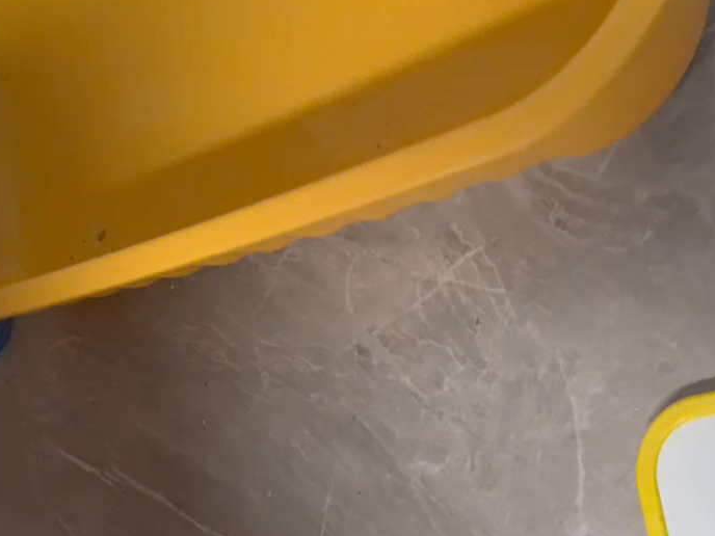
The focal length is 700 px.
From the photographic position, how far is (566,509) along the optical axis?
199 mm

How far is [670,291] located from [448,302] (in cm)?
7.4

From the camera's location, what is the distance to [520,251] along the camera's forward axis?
0.21 metres

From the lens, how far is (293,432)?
0.27m

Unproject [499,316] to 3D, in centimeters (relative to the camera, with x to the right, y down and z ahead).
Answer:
(4.5, 1.4, 21.7)

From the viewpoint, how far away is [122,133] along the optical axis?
1.074 feet

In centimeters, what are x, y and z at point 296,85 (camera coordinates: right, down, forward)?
(-1.7, -5.8, 26.8)

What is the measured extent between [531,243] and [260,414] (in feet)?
0.42

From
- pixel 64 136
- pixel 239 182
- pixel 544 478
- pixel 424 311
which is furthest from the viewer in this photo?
pixel 64 136

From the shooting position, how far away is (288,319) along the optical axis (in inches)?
10.85

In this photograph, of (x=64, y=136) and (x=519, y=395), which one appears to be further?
(x=64, y=136)

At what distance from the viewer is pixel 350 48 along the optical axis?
25.3 centimetres

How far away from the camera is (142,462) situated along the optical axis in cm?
32.7

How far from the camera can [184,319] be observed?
1.022ft

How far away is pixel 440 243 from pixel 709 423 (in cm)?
10.2

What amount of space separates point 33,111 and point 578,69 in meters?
0.29

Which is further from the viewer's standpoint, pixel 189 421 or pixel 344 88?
pixel 189 421

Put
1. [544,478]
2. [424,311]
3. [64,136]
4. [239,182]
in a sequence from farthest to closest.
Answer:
[64,136] → [239,182] → [424,311] → [544,478]

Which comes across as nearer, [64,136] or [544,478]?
[544,478]

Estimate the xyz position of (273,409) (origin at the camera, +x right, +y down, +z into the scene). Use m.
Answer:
(-0.028, 0.050, 0.279)

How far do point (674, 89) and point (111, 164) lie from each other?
233mm

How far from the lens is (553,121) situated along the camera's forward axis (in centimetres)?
12.8

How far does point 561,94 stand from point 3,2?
0.32 metres
